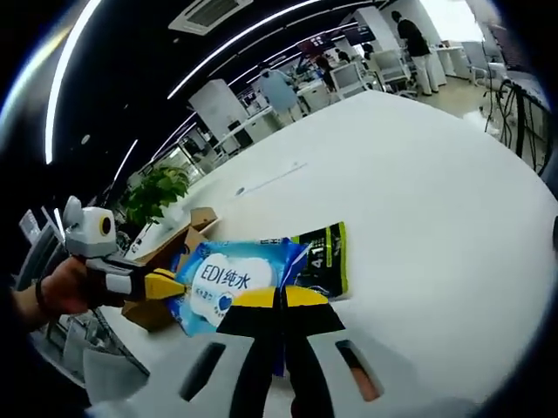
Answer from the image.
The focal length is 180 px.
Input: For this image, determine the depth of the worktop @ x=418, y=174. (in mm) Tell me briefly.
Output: The range from the camera to the worktop @ x=418, y=174 is 240 millimetres.
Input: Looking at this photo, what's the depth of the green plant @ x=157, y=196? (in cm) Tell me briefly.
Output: The z-distance from the camera to the green plant @ x=157, y=196 is 68.7 centimetres.
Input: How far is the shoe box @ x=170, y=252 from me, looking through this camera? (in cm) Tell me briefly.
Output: In this image, the depth of the shoe box @ x=170, y=252 is roughly 38.5 centimetres.
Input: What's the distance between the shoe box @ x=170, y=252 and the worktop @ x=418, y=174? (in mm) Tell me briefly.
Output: Measured in 3D, the distance from the shoe box @ x=170, y=252 to the worktop @ x=418, y=174 is 549 millimetres.
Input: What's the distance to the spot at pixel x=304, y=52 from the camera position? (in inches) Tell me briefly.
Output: The camera sees the spot at pixel x=304, y=52 at a depth of 83.2 inches.
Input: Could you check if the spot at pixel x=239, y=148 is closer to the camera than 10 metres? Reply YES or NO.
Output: YES.
